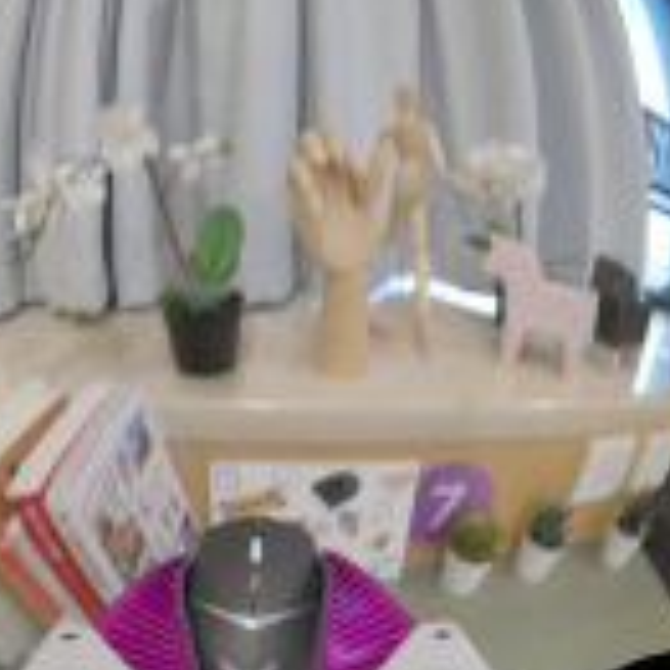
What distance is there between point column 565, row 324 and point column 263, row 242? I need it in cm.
43.7

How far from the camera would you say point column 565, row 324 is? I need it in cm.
48.4

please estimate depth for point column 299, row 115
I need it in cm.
68.3

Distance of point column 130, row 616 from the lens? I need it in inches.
3.4

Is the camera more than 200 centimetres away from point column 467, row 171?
no

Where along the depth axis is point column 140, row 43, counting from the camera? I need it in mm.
535

